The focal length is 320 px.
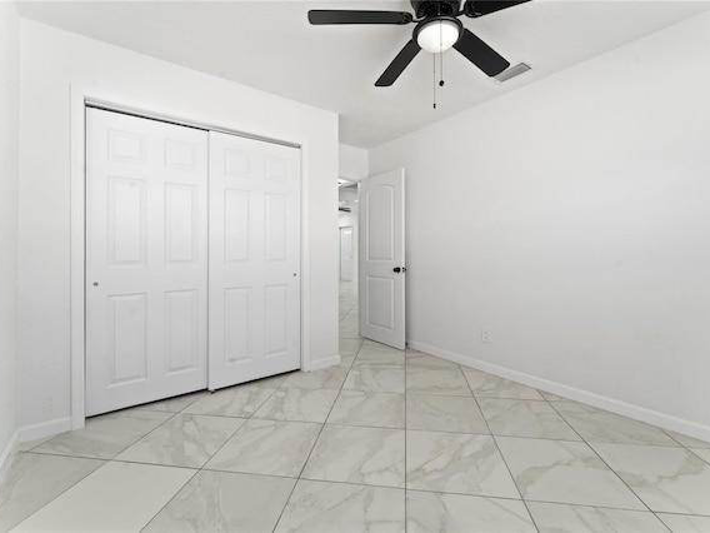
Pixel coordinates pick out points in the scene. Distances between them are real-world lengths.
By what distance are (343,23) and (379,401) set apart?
237cm

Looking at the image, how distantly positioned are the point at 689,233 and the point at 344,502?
8.10ft

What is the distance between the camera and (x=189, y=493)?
147cm

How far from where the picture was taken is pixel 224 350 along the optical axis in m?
2.63

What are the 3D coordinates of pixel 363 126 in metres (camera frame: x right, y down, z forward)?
(0.10, -1.53, 3.49)

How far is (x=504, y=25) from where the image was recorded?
6.30ft

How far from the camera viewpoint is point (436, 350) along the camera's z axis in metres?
3.45

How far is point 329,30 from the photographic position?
6.51 feet

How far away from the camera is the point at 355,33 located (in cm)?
200

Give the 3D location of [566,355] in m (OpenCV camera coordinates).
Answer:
(1.65, 0.69, 2.43)

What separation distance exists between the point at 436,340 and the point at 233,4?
10.6 feet

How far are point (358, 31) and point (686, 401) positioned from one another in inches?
120

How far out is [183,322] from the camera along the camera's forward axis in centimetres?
247

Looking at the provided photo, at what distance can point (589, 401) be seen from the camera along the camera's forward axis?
2.29 m

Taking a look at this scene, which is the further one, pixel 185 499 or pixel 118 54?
pixel 118 54

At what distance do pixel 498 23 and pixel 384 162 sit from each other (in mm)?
2209

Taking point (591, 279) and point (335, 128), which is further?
point (335, 128)

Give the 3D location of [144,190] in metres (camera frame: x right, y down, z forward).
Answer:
(-1.48, -0.53, 2.28)

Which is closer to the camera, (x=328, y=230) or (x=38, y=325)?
(x=38, y=325)

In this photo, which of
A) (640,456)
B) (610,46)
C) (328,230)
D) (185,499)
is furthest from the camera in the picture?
(328,230)

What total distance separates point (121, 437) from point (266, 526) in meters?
1.22

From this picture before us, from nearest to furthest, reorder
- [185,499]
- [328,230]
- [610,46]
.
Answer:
[185,499], [610,46], [328,230]

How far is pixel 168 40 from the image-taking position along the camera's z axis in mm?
2116
